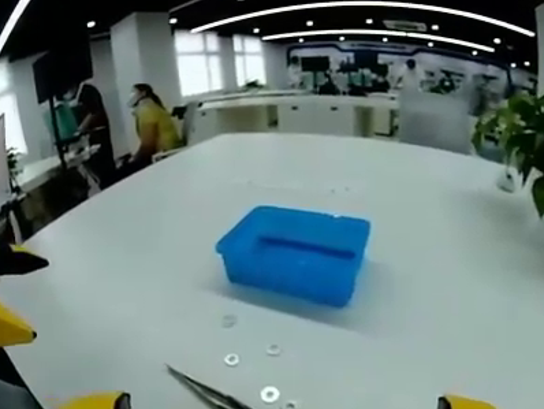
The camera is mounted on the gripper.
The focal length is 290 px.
Is the spot at pixel 171,178 or is the spot at pixel 88,246 the farther one from the camera?
Answer:
spot at pixel 171,178
In this picture, how far from the camera is the spot at pixel 413,70 in m? Leave out the unit.
Answer:
4.364
How far apart are the spot at pixel 377,69 and the spot at pixel 88,246 in real space, point to point in m? Leave out the unit.
Answer:
5.397
Q: distance between the spot at pixel 293,153 and the spot at pixel 171,178 in m? Leave out the unit.
Answer:
0.368
If you stretched a string from the spot at pixel 323,360 straight to the spot at pixel 172,233, how long would it be in m? Leave out the unit.
Answer:
0.350
Range to the spot at pixel 377,69 in m? Leave out the unit.
Answer:
4.639
